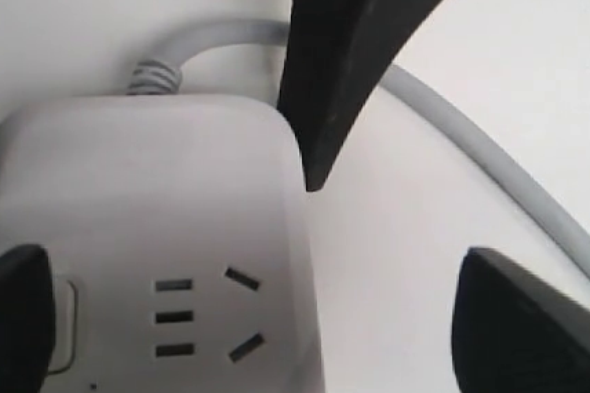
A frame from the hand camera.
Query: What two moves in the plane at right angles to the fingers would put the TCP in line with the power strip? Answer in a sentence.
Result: Before approaching the power strip, the arm must first move 1.9 cm to the left and 1.1 cm up.
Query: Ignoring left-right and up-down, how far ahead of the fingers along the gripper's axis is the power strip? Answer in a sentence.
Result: In the gripper's forward direction, the gap from the tips to the power strip measures 3.1 cm.
